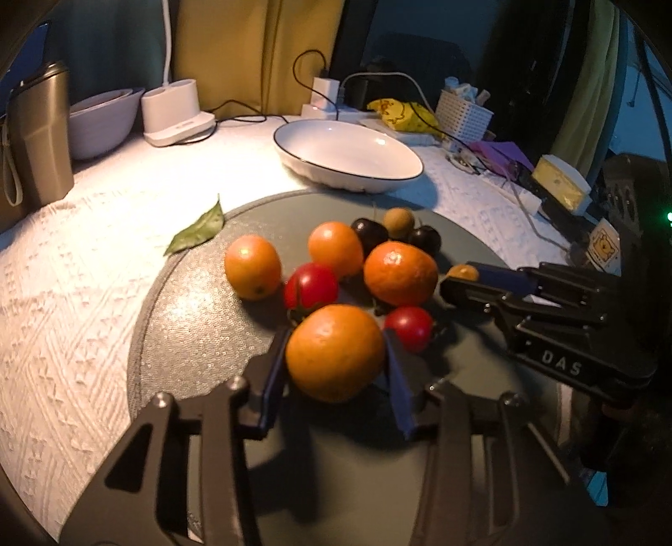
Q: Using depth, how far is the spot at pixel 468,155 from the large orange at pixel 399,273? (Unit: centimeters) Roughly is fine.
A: 41 centimeters
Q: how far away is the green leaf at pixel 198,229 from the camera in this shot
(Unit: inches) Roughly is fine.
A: 7 inches
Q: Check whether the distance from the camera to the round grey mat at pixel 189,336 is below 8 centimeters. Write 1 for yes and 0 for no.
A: 0
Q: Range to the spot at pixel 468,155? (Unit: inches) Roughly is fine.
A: 16 inches
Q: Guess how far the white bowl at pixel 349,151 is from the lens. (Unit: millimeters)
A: 308 millimeters
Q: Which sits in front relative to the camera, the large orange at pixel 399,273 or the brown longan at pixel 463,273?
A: the large orange
